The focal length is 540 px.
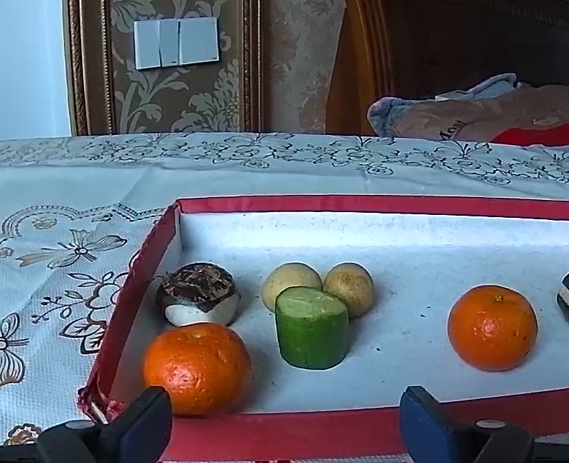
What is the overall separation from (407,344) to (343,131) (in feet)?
3.545

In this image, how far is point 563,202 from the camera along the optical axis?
36.6cm

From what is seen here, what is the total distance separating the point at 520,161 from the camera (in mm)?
593

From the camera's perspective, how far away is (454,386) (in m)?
0.233

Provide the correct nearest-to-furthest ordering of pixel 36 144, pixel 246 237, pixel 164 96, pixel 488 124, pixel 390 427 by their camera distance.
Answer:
pixel 390 427, pixel 246 237, pixel 36 144, pixel 164 96, pixel 488 124

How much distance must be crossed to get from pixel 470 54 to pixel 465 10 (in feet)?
0.449

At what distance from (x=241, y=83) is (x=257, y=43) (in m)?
0.093

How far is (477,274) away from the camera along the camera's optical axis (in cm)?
32.9

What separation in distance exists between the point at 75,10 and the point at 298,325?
31.42 inches

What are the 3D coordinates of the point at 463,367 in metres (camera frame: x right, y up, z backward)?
(0.087, -0.065, -0.246)

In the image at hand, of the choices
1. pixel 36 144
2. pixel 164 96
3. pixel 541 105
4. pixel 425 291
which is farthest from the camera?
pixel 541 105

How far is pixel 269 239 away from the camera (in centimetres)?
35.7

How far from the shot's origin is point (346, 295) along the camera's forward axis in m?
0.273

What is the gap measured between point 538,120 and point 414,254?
1.140 metres

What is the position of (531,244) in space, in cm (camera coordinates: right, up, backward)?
(18.0, -0.8, -36.5)

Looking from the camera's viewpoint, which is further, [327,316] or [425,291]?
[425,291]

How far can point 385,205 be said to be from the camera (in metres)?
0.360

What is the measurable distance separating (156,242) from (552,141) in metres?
1.177

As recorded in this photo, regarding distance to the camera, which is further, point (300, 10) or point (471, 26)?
point (471, 26)

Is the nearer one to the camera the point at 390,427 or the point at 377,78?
the point at 390,427

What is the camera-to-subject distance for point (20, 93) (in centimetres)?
84.2

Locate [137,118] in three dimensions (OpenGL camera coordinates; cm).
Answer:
(-27.3, 21.3, -96.7)

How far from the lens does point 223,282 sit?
0.272 m
